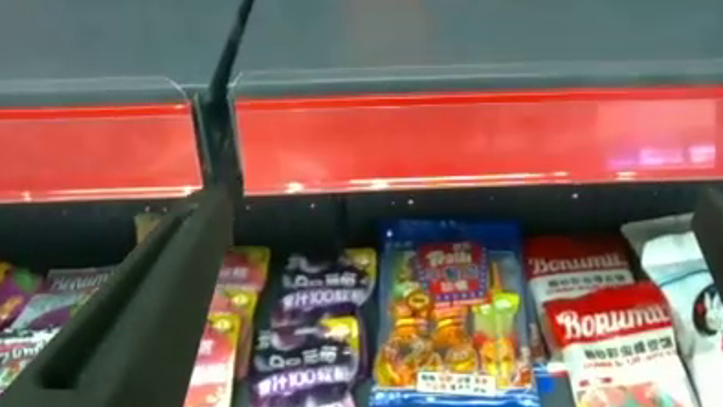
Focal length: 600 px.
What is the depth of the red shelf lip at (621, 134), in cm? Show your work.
Actual size ≈ 3.9 cm
Opposite edges: (621, 89), (623, 181)
Apparent size = √((623 - 621)² + (181 - 89)²) = 92 px
Distance from the camera = focal length · actual size / apparent size = 600 · 3.9 / 92 = 25.4 cm
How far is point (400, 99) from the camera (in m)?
0.25
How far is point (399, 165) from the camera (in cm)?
25.4
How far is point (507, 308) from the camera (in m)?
0.63
